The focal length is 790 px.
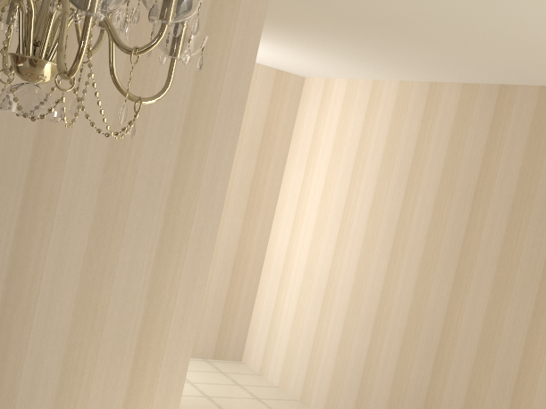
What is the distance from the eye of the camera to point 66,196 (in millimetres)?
3244

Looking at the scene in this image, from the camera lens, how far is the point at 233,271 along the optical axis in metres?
6.65

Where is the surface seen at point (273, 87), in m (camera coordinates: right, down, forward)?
(0.00, -0.97, 6.57)

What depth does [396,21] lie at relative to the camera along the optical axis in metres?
3.74

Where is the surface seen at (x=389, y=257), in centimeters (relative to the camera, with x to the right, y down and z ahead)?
(80, 37, 547)

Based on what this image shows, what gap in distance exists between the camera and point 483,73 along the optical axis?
4.64 m

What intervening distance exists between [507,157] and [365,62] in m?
1.11

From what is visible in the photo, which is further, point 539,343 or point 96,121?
point 539,343

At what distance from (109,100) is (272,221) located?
361 centimetres

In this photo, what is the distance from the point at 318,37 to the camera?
15.1 ft

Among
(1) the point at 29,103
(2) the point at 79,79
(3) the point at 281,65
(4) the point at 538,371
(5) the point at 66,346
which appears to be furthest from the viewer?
(3) the point at 281,65

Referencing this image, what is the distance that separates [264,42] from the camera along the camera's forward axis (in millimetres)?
5269

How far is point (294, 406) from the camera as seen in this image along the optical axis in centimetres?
589

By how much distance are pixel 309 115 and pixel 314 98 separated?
144 millimetres

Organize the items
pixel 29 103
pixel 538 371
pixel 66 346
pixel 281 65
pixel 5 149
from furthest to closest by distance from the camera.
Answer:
pixel 281 65 > pixel 538 371 > pixel 66 346 > pixel 5 149 > pixel 29 103

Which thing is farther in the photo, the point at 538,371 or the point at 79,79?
the point at 538,371

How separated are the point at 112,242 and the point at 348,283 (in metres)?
2.74

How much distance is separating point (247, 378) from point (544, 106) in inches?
125

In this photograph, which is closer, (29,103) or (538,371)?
(29,103)

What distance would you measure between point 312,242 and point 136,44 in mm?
3230

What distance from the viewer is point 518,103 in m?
4.73

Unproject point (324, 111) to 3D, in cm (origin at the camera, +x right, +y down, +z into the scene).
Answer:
(42, -75, 640)

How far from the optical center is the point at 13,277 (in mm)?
3183
